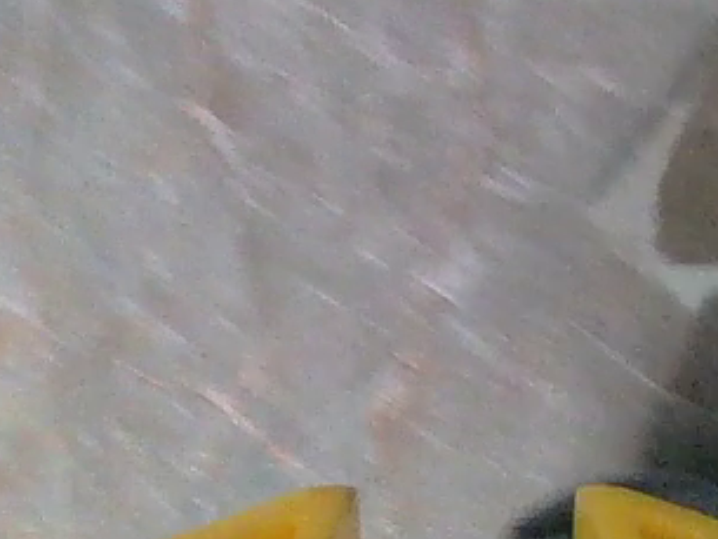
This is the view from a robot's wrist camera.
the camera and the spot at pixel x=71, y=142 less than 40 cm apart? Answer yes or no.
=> yes
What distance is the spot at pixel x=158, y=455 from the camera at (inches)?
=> It's about 9.2 in away.
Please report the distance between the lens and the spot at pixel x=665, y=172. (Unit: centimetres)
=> The camera is 8.9 cm from the spot at pixel x=665, y=172.
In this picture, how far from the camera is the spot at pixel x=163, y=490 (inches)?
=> Close to 9.6 in.
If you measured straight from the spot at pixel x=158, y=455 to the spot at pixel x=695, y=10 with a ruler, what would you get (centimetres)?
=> Approximately 18.6 cm.
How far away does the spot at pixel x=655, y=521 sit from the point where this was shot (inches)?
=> Roughly 3.2 in.
